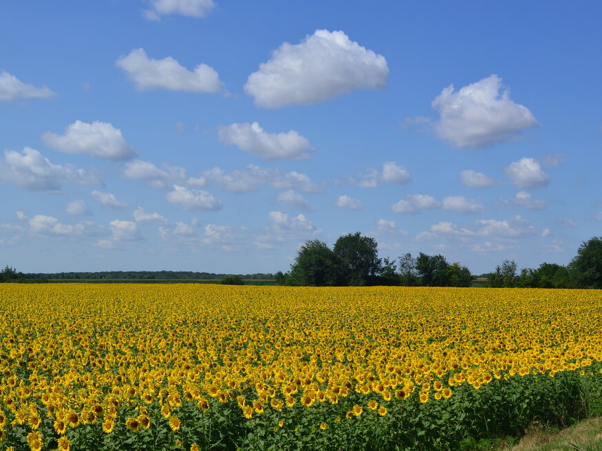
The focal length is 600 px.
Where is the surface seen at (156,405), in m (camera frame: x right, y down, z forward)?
(-1.85, 2.30, 7.54)

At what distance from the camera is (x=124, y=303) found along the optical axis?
30707 millimetres

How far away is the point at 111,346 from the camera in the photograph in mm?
14044

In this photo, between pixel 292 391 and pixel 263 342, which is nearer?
pixel 292 391

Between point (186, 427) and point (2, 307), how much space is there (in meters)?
23.2

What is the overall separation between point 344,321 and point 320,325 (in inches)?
103

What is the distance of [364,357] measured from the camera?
40.9ft

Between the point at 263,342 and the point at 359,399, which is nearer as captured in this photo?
the point at 359,399

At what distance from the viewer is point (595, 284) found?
2640 inches

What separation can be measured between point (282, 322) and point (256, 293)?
61.9 feet

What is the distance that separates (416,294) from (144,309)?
2040 centimetres

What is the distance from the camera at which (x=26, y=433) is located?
6625 millimetres

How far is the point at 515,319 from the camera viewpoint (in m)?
23.0

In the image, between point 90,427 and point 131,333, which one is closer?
point 90,427

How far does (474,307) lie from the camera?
2895 centimetres

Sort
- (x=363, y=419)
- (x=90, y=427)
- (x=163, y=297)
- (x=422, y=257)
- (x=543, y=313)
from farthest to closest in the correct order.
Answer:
(x=422, y=257) → (x=163, y=297) → (x=543, y=313) → (x=363, y=419) → (x=90, y=427)

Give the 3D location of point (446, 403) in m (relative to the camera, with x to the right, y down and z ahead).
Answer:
(2.16, 2.66, 8.86)

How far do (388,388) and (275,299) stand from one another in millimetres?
24966

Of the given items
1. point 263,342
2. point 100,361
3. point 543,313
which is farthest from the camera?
point 543,313

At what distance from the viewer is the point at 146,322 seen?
66.8ft

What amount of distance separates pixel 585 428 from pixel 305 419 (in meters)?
5.00

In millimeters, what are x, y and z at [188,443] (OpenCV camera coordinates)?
(-1326, 2570, 6928)

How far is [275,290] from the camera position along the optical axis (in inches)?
1872
